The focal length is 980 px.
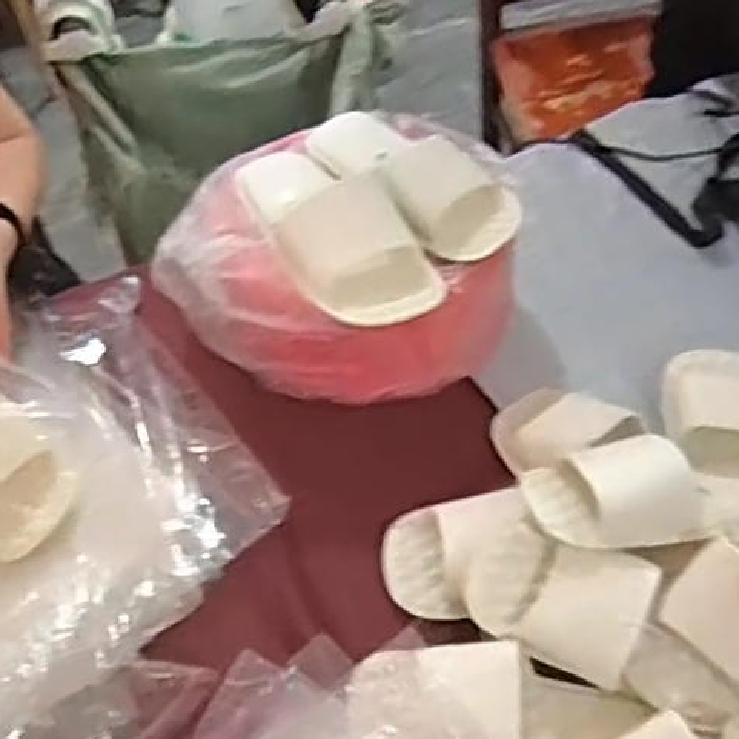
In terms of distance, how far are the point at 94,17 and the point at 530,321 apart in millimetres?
737

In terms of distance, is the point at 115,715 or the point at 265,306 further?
the point at 265,306

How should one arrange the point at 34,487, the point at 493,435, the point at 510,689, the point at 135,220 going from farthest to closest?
the point at 135,220 → the point at 493,435 → the point at 34,487 → the point at 510,689

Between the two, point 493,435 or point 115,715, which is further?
point 493,435

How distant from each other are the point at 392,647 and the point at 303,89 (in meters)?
0.94

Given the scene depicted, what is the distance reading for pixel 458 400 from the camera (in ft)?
2.88

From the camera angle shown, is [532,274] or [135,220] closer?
[532,274]

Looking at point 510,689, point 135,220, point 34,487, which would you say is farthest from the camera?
point 135,220

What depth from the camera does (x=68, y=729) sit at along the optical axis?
0.67 m

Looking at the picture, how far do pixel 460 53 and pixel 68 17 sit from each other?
1023 millimetres

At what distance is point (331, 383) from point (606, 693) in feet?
1.10

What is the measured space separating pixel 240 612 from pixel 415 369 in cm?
24.7

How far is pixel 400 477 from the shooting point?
81.9cm

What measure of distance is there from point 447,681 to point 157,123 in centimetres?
94.4

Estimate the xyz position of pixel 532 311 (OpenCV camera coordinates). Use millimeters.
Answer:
(156, -56, 954)

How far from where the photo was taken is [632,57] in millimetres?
1520

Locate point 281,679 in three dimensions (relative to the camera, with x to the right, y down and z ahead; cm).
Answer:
(-6.0, 21.3, 66.5)

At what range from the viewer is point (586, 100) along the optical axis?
1.48 metres

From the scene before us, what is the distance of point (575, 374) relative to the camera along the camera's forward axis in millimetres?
911

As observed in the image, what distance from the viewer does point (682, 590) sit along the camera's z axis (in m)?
0.67

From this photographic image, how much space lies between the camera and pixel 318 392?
0.85m

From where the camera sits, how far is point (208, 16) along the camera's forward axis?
1.44 metres

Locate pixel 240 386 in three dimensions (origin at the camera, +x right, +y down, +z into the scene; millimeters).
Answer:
(-113, 15, 855)
